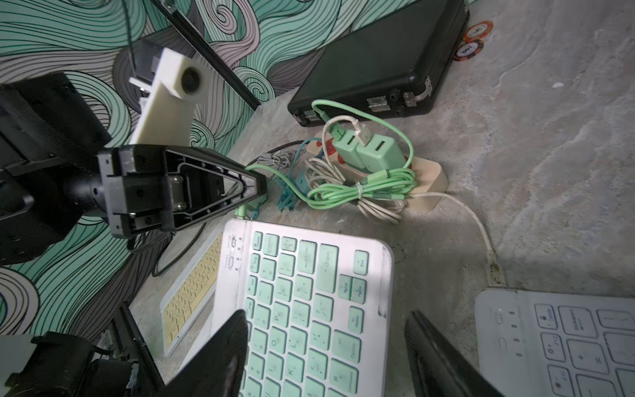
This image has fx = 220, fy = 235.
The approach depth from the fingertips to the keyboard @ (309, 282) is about 5.1 centimetres.
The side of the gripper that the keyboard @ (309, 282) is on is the left.
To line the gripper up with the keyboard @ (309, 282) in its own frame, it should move 1.0 centimetres to the left and 3.0 centimetres down.
